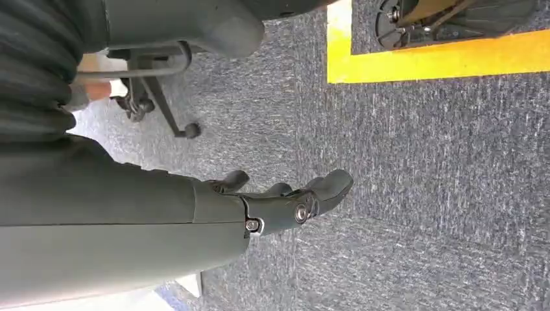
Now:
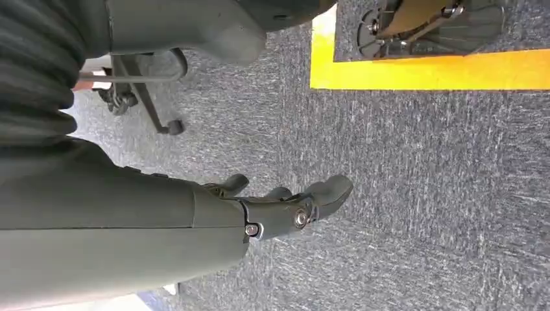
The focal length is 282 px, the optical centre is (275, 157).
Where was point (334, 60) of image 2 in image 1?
[352, 53]
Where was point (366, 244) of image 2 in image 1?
[393, 242]
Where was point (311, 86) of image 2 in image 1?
[328, 81]
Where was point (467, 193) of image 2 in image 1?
[503, 185]
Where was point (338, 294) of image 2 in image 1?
[366, 295]
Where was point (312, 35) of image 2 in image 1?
[328, 28]
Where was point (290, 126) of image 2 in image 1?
[308, 124]
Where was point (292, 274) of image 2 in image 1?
[316, 275]
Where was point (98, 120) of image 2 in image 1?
[117, 127]
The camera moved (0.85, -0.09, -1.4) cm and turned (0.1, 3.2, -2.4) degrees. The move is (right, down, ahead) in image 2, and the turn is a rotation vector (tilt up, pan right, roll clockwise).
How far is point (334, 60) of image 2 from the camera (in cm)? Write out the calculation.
Match in image 1: (352, 53)
Lens distortion: small
Corrected for the turn = (352, 53) rotated by (-0.1, -3.2, 2.4) degrees = (339, 58)
Parallax in x = 339 - 334 = 5 px, too small to triangulate
Estimated depth: about 61.3 cm
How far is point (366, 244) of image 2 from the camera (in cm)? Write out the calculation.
Match in image 1: (393, 242)
Lens distortion: small
Corrected for the turn = (393, 242) rotated by (-0.1, -3.2, 2.4) degrees = (371, 245)
Parallax in x = 371 - 366 = 5 px, too small to triangulate
Estimated depth: about 62.7 cm
